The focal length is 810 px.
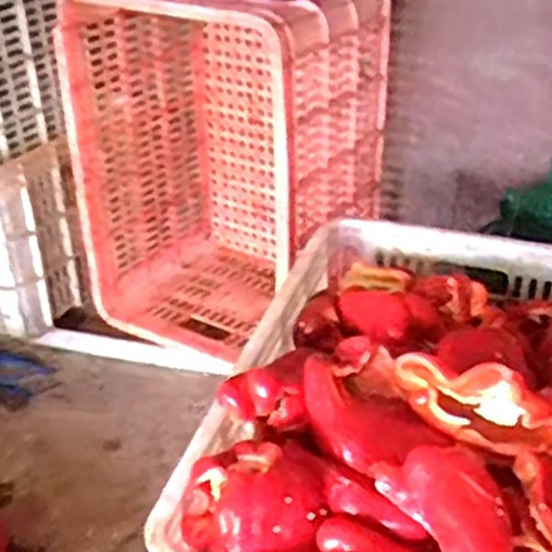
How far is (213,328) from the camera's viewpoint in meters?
1.28

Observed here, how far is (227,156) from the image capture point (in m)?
1.39

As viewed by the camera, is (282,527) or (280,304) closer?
(282,527)

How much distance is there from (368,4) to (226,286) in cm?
52.2

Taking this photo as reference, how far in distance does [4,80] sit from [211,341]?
1.586ft

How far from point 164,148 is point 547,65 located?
1.986ft

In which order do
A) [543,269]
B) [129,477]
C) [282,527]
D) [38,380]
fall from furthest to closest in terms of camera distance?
[38,380] → [129,477] → [543,269] → [282,527]

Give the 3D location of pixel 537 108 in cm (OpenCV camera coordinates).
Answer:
(40.0, -25.6, 123.2)

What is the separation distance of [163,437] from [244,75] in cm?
57.8

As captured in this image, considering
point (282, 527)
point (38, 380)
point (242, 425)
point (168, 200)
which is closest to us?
point (282, 527)

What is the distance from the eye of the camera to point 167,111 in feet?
4.25

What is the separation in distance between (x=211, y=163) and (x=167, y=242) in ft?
0.51

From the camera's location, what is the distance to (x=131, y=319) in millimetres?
1282

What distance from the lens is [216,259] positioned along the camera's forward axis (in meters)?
1.44

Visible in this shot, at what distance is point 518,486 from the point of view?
0.62 meters

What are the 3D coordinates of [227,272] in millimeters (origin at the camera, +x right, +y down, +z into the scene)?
(-84, -5, 1412)

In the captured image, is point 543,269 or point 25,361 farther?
point 25,361

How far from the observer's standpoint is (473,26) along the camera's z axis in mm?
1202

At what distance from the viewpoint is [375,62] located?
1.13 m

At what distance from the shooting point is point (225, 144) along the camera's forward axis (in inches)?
54.41

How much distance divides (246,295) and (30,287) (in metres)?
0.35

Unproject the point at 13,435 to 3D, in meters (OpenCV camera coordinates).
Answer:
(-0.358, 0.218, 1.116)

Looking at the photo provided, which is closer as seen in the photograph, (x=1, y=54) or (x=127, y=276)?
(x=1, y=54)
